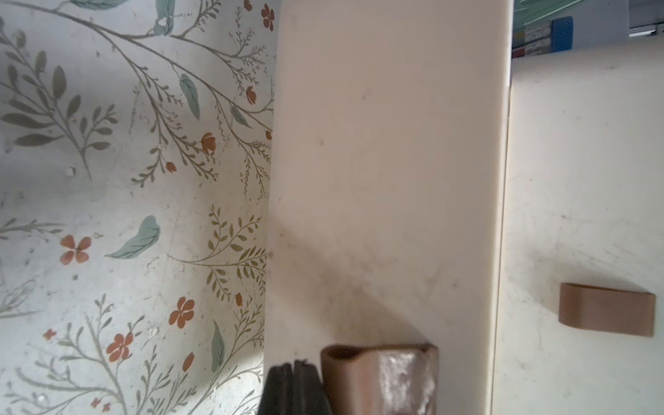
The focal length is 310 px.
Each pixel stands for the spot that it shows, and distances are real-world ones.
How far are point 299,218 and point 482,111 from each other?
0.209 feet

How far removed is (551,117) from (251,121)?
18.0cm

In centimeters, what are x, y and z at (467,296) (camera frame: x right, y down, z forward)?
(3.6, 2.3, 9.0)

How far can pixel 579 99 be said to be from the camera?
0.613ft

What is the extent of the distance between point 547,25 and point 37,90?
398mm

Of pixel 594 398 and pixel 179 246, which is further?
pixel 594 398

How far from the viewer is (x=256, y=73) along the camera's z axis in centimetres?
21.5

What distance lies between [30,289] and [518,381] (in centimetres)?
24.9

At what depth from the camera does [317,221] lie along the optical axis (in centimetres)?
10.9

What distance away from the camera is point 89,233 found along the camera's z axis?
0.388ft

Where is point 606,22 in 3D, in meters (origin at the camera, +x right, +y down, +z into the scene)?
(0.283, -0.182, 0.367)

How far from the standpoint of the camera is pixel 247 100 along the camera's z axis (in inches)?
8.16

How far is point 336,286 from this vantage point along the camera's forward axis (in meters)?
0.107

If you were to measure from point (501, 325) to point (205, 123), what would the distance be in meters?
0.210

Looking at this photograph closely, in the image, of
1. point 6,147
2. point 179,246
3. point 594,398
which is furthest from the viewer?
point 594,398

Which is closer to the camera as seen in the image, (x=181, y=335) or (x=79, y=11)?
(x=79, y=11)

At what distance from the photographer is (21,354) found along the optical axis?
98 mm

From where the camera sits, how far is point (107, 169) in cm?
12.4

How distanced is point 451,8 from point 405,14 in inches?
0.49

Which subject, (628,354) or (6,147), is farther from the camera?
(628,354)

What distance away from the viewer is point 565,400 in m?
0.190

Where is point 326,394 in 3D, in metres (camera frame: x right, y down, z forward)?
(-0.002, 0.046, 0.082)

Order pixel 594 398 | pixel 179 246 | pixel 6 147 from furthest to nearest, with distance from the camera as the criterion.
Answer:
1. pixel 594 398
2. pixel 179 246
3. pixel 6 147
